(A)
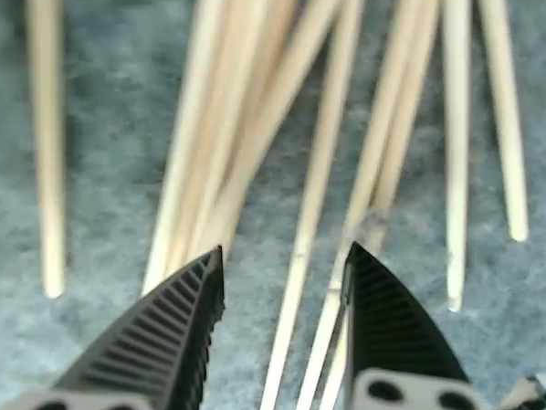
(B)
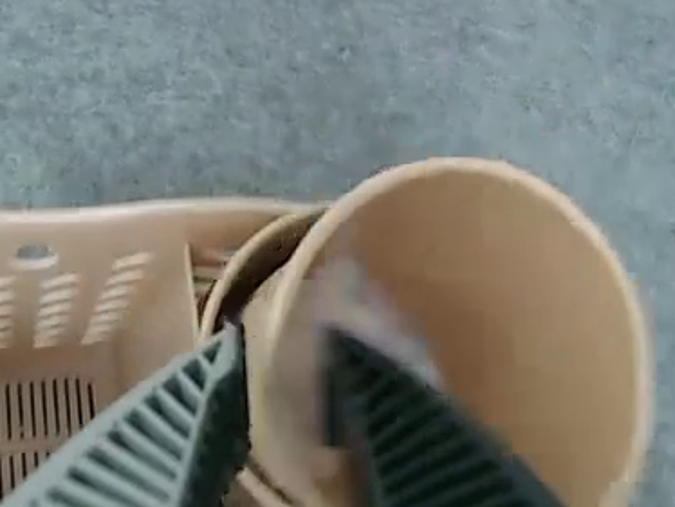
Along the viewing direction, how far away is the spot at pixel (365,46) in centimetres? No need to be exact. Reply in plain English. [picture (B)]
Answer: Judging by eye, the spot at pixel (365,46) is 36 centimeters from the camera.
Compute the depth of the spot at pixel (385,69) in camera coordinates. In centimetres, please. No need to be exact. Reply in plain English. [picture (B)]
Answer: The estimated depth of the spot at pixel (385,69) from the camera is 37 centimeters.
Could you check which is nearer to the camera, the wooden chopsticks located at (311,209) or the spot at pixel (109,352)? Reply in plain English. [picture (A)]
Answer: Of the two, the wooden chopsticks located at (311,209) and the spot at pixel (109,352), the one nearest the camera is the spot at pixel (109,352).
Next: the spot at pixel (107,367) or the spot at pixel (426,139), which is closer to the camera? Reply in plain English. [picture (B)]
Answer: Checking the spot at pixel (107,367) against the spot at pixel (426,139), the one with less depth is the spot at pixel (107,367).
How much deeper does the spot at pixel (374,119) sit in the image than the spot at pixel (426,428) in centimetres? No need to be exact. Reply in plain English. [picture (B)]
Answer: The depth of the spot at pixel (374,119) minus the depth of the spot at pixel (426,428) comes out to 25 centimeters.
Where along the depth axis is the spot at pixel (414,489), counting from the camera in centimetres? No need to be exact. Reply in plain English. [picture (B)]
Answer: The distance from the camera to the spot at pixel (414,489) is 10 centimeters.
